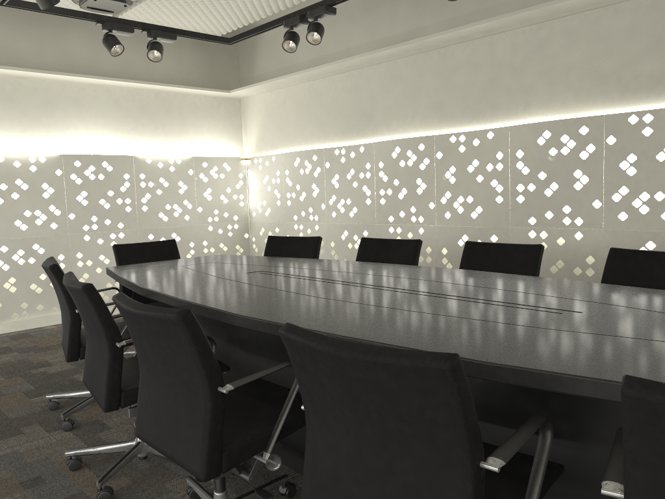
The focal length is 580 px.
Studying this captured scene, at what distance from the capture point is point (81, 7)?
12.1 feet

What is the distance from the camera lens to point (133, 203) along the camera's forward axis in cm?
510

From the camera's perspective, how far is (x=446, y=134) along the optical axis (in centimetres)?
408

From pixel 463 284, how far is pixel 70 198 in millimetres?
3707

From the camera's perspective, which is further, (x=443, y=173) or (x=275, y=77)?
(x=275, y=77)

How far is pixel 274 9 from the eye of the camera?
4592 millimetres

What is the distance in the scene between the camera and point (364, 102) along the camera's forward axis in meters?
4.70

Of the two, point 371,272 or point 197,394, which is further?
point 371,272

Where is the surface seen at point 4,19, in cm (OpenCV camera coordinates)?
(-255, -179, 448)

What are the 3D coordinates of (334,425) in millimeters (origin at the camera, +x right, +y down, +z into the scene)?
(3, 359, 1177)

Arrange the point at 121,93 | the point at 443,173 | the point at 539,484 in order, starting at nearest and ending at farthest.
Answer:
the point at 539,484, the point at 443,173, the point at 121,93

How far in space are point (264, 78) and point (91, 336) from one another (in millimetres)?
4114

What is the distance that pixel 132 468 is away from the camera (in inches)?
86.7

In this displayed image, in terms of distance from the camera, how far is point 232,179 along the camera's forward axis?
578cm

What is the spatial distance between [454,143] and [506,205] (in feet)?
1.96

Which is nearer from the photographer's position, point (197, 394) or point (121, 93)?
point (197, 394)

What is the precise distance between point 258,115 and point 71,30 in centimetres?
180

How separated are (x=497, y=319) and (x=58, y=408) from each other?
230 cm

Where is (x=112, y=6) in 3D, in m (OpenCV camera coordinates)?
(-1.42, -1.56, 3.70)

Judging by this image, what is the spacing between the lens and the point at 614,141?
3305 millimetres

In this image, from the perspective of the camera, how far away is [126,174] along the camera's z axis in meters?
5.19

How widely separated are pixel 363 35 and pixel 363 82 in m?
0.37

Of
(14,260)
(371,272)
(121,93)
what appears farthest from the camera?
(121,93)
